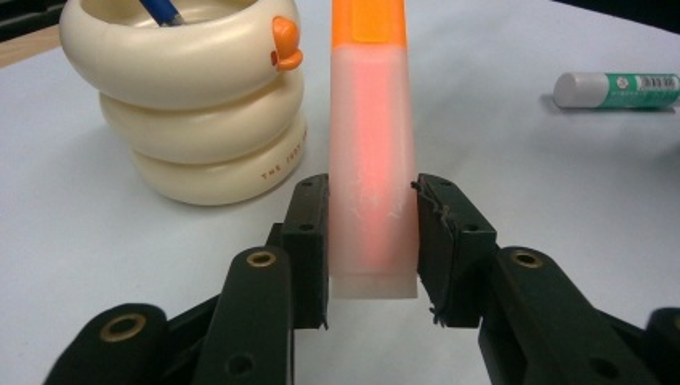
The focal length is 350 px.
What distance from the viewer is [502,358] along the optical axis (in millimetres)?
63

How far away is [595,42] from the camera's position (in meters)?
0.343

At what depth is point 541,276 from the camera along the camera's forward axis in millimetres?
62

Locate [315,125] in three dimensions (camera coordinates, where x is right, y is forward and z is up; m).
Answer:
(-0.018, 0.249, 0.048)

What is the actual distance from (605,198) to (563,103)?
8.9 centimetres

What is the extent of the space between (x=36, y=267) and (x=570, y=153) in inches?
12.73

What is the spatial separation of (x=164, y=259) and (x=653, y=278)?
252 millimetres

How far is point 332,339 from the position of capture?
6.10 inches

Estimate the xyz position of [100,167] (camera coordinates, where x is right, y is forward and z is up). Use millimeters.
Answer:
(-151, 218, 16)

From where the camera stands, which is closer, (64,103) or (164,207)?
(164,207)

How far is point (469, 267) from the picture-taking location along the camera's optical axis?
0.226ft

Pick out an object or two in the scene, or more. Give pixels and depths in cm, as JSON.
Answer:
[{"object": "glue stick", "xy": [616, 90], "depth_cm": 25.5}]

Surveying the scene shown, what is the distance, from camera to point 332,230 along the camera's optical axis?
0.085 m

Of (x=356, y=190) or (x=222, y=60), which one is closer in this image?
(x=356, y=190)

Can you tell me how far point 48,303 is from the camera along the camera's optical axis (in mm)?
161

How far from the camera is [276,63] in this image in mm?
150

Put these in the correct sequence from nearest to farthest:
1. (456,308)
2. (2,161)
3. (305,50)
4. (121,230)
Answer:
(456,308)
(121,230)
(2,161)
(305,50)
